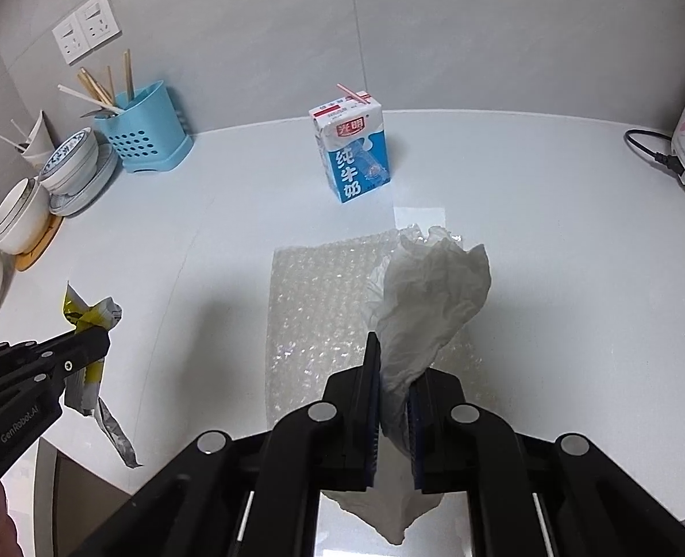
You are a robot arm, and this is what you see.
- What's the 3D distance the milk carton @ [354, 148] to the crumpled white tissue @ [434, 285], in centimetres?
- 28.4 centimetres.
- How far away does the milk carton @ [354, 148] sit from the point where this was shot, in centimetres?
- 34.3 centimetres.
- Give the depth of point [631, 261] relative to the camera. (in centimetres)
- 27.8 centimetres.
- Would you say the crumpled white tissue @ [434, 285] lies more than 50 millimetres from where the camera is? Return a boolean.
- True
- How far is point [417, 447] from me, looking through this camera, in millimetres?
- 73 millimetres.
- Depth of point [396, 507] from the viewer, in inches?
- 4.2 inches.
